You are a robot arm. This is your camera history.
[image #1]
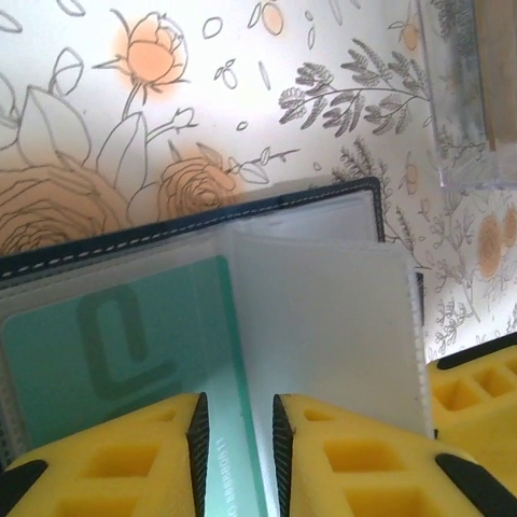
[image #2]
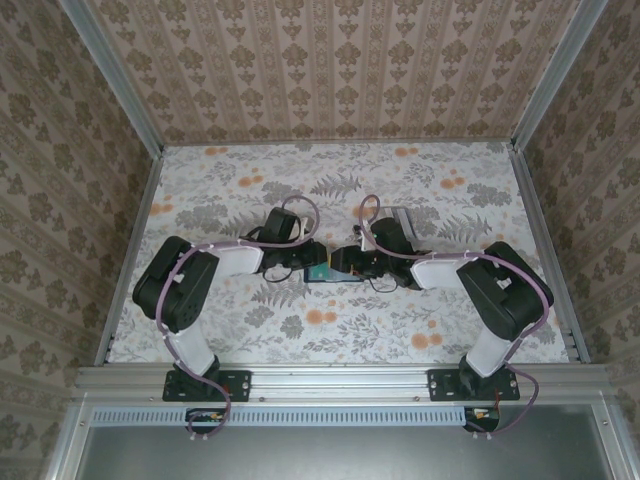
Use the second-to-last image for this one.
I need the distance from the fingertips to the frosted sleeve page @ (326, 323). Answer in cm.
The frosted sleeve page @ (326, 323) lies roughly 2.8cm from the fingertips.
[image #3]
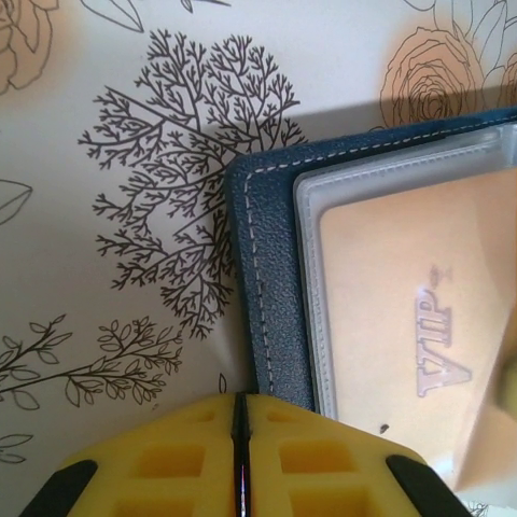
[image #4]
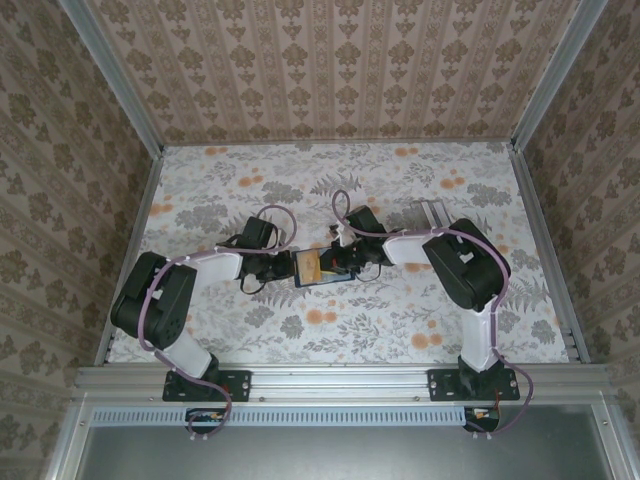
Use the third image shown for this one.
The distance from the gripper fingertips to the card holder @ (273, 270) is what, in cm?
Distance from the fingertips to the card holder @ (273, 270): 3.4cm.
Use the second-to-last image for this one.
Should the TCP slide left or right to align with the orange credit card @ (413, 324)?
To reach the orange credit card @ (413, 324), the hand has to go right.
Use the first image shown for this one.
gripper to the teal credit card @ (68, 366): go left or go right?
With the gripper as reference, the teal credit card @ (68, 366) sits to the left.
